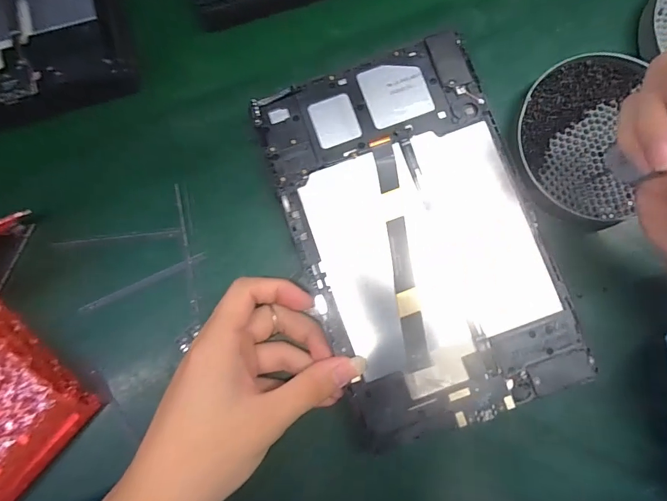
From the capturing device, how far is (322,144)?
0.268 metres

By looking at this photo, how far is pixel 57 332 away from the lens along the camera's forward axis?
0.981 ft

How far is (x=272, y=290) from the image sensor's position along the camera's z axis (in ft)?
0.840

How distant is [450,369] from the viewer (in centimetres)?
24.9

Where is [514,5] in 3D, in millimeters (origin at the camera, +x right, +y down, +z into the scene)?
(133, -180, 290)

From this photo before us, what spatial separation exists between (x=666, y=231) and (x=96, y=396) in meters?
0.365

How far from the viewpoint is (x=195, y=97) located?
0.308m

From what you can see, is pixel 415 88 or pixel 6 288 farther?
pixel 6 288

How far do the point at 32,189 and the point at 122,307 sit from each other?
0.111 m

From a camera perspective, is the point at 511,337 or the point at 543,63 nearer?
the point at 511,337

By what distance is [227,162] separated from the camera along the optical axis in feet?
1.001

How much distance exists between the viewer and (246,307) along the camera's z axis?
0.803 feet

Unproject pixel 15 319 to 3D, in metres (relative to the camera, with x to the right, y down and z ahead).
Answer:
(-0.226, 0.049, 0.301)

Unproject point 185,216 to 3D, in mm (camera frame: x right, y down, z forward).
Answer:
(-104, -24, 293)

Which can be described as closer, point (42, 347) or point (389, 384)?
point (389, 384)

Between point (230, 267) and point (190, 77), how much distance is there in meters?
0.147

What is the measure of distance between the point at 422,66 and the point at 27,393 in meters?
0.334

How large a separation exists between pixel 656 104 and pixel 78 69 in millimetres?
350

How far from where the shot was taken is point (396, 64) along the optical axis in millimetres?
270

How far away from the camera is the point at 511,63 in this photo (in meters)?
0.288

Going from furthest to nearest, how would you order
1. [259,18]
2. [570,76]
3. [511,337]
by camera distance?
[259,18], [570,76], [511,337]

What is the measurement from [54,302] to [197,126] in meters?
0.162

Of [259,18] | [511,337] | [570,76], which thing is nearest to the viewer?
[511,337]
